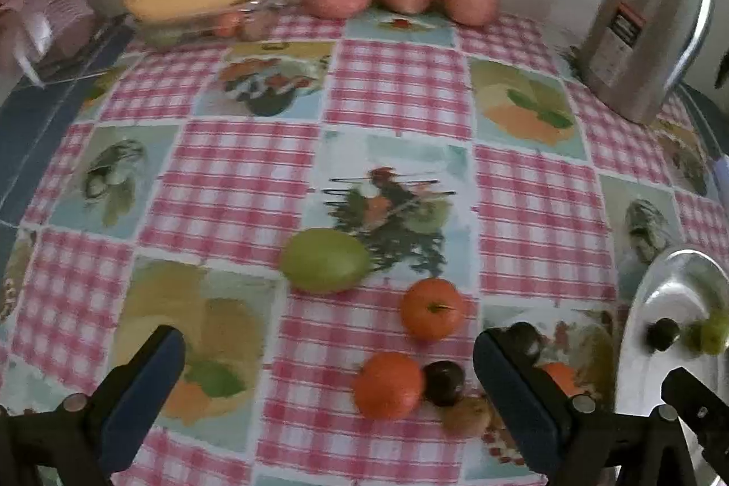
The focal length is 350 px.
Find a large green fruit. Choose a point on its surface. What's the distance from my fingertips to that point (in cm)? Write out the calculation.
Where the fingertips would meet: pixel (325, 316), depth ≈ 13.1 cm
Large green fruit: pixel (321, 261), depth ≈ 19.6 cm
Ahead = object depth - fingertip depth = 19.6 - 13.1 = 6.5 cm
Right of the fingertips ≈ -0.2 cm
Down from the fingertips ≈ -1.5 cm
Distance = √(ahead² + right² + down²) = √(6.5² + (-0.2)² + (-1.5)²) = 6.7 cm
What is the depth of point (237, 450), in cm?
17.7
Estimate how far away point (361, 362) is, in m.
0.20
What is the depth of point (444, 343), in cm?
20.1
